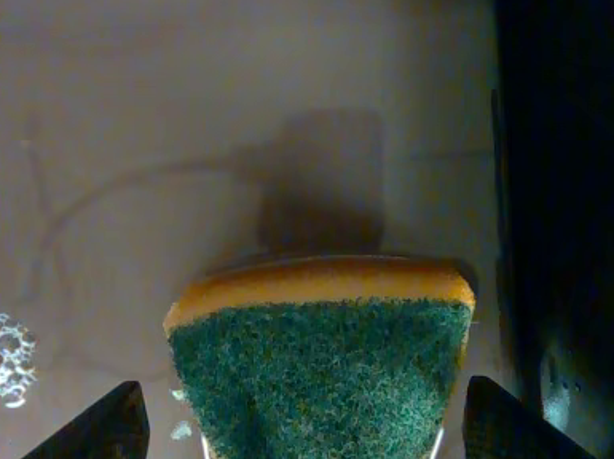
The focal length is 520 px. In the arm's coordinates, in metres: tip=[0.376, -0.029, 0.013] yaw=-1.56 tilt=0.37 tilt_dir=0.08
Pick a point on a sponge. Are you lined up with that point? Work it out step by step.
Sponge: at (316, 341)
Going straight down, the gripper lands at: (306, 407)
Error right in the picture ≈ 0.001 m
Error up in the picture ≈ 0.015 m
Picture right, in the arm's axes = (cos(yaw), sin(yaw)) = (cos(-1.56), sin(-1.56)) = (0.011, -1.000)
Picture up, in the arm's axes = (-sin(yaw), cos(yaw)) = (1.000, 0.011)
Move = error right * picture right + error up * picture up = 0.001 * (0.011, -1.000) + 0.015 * (1.000, 0.011) = (0.015, -0.001) m
Target = tip + move = (0.376, -0.029) + (0.015, -0.001) = (0.391, -0.030) m
Distance to move = sqrt(0.015^2 + (-0.001)^2) = 0.015 m
Lined up (within 0.02 m)? 0.015 < 0.02, so yes
